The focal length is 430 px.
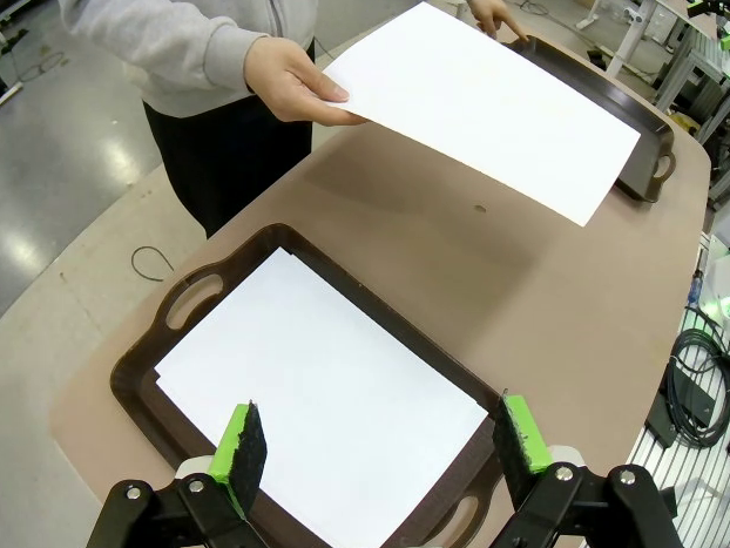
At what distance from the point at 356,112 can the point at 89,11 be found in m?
0.353

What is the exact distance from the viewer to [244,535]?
0.073 metres

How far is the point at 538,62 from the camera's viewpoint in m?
0.760

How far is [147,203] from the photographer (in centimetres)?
159.9

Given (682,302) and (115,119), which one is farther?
(115,119)

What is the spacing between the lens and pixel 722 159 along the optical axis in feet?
5.640

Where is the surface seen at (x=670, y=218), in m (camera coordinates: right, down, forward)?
(0.541, -0.098, 0.608)

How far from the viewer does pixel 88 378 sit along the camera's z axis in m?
0.426

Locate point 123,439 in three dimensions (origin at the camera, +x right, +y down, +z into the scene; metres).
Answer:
(-0.274, 0.188, 0.401)

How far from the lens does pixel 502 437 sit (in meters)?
0.124

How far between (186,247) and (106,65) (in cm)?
162.3

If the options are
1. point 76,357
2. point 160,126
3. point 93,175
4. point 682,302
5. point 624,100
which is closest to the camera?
point 682,302

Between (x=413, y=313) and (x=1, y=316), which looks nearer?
(x=413, y=313)

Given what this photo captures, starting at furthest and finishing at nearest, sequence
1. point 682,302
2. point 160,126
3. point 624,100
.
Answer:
point 624,100 > point 160,126 > point 682,302

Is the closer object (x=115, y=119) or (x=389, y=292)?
(x=389, y=292)

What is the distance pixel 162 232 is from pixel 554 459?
1.687 meters

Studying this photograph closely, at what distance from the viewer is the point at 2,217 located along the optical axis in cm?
152.8

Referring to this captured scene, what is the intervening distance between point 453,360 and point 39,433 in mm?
1531

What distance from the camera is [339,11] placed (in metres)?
2.333

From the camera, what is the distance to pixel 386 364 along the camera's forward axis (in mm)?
461

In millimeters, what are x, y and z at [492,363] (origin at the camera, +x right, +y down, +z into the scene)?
(149, 104, 474)

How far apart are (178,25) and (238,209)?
497mm

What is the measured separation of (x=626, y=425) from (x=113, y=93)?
2600 millimetres
